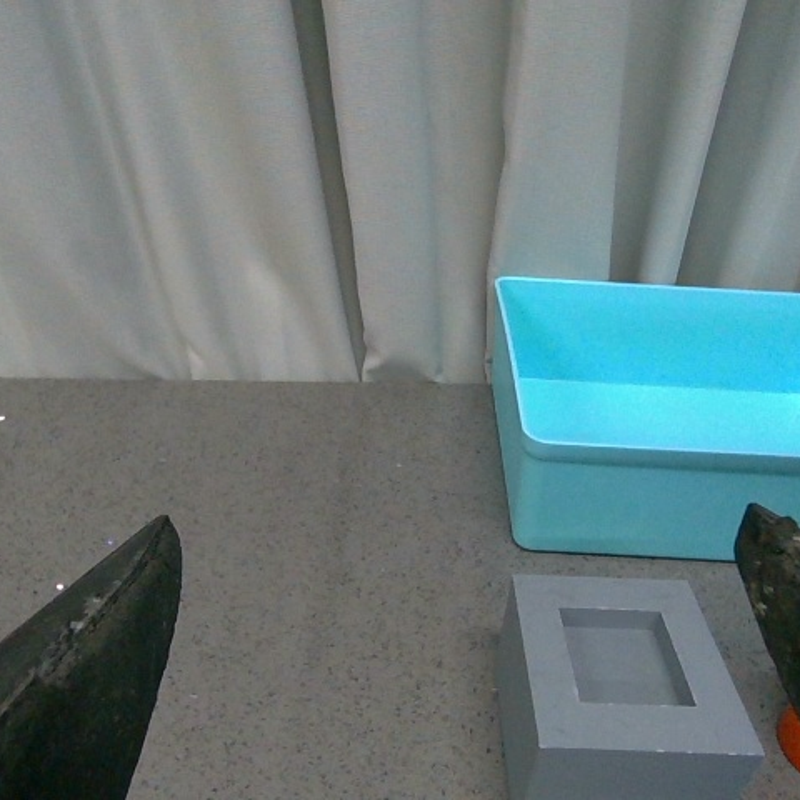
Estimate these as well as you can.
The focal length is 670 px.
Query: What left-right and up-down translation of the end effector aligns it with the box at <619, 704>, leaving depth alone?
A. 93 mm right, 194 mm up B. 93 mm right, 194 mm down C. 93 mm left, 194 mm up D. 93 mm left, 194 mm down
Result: B. 93 mm right, 194 mm down
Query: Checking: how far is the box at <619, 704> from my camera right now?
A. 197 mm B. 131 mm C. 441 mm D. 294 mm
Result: D. 294 mm
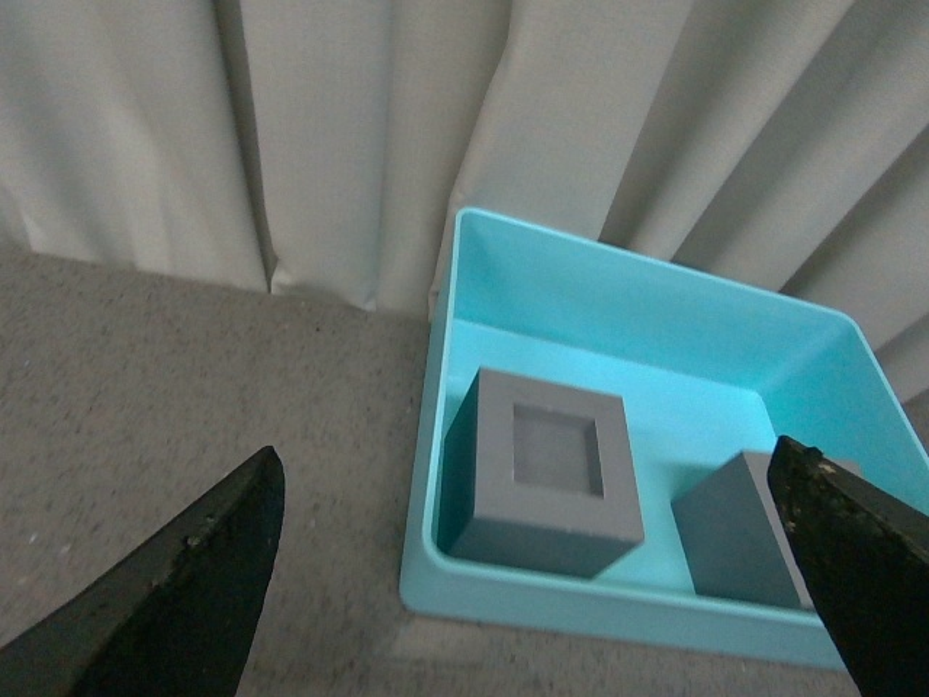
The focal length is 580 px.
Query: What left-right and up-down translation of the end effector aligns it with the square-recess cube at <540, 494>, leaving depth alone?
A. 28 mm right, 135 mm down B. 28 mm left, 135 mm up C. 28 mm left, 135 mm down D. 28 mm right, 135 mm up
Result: A. 28 mm right, 135 mm down
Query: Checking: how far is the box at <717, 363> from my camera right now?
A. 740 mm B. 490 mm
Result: B. 490 mm
